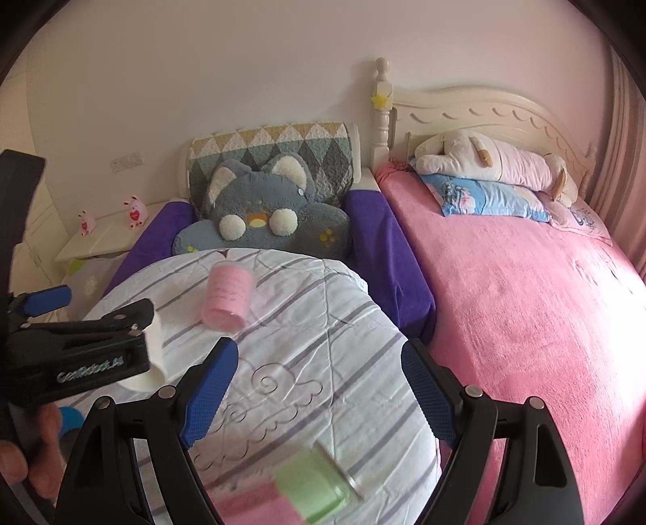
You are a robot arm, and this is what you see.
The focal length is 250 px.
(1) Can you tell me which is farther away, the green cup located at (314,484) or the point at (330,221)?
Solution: The point at (330,221)
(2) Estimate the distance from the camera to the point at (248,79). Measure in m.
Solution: 0.79 meters
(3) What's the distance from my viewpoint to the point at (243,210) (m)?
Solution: 0.81 meters
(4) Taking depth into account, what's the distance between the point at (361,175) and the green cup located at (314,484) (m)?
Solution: 1.04 meters
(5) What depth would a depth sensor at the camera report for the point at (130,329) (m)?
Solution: 0.10 meters
